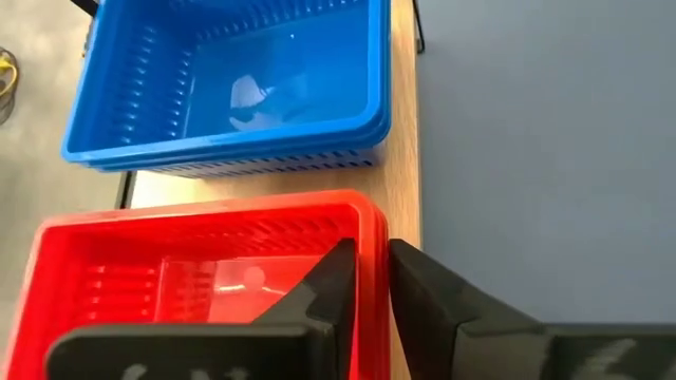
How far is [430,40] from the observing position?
0.826 feet

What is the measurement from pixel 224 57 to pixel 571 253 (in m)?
0.25

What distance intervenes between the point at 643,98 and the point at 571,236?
9.2cm

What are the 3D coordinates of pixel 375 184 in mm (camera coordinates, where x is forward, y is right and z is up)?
(191, 19, 5)

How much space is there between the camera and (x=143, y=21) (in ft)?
0.68

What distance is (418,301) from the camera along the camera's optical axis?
0.07m

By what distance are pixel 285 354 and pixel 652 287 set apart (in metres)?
0.22

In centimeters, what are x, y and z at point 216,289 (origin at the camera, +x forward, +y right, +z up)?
(18.7, -6.9, -5.3)

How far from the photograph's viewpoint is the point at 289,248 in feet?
0.53

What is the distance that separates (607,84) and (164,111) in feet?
0.91

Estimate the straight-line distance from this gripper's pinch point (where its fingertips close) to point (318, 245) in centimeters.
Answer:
5.0

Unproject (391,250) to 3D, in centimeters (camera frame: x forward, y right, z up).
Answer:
(9.6, 1.4, -1.6)

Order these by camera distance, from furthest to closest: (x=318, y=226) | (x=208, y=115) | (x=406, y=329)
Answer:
(x=208, y=115) > (x=318, y=226) > (x=406, y=329)

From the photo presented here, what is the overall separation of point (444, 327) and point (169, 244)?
5.66 inches

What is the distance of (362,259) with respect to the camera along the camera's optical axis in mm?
97

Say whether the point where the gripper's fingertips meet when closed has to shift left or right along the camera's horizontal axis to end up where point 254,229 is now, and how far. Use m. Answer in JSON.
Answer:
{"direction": "left", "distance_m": 0.045}

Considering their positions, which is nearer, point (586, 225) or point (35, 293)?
point (35, 293)

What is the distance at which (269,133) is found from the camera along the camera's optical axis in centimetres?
14.4

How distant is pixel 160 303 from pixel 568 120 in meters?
0.26

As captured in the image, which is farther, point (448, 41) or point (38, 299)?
point (448, 41)

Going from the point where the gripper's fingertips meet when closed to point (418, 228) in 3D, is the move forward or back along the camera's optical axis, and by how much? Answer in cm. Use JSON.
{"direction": "forward", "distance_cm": 7.0}

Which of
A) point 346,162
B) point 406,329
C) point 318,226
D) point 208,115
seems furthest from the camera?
point 208,115

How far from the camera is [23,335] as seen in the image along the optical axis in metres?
0.14

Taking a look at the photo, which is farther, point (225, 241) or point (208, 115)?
point (208, 115)

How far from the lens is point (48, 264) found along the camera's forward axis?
0.15 meters

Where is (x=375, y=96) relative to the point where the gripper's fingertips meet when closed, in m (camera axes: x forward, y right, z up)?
(0.024, 0.003, 0.057)

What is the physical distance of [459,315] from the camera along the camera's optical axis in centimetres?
6.0
